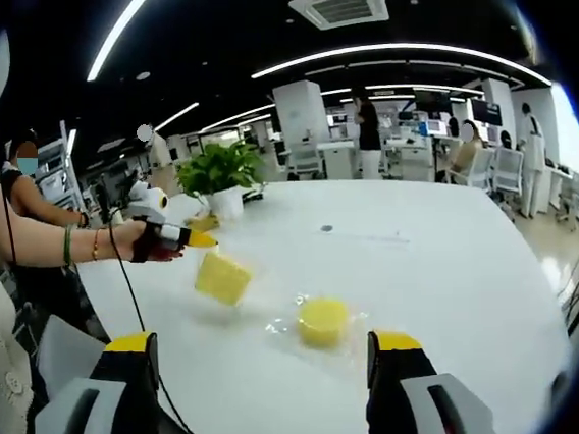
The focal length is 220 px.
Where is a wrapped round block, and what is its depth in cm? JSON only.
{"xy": [322, 321], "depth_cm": 28.8}
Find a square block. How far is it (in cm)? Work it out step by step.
Location: (223, 277)
Edges: (199, 266), (246, 289)
Span in the image = sqrt((246 - 199)^2 + (289 - 266)^2) = 52 px
Physical span: about 9.1 cm
Depth = focal length * physical span / span in the image = 220 * 9.1 / 52 = 38.5 cm
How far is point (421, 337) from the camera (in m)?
0.23
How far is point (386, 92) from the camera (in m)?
4.38
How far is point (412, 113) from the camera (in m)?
4.12
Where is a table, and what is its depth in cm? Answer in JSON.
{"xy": [444, 265], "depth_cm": 34.0}
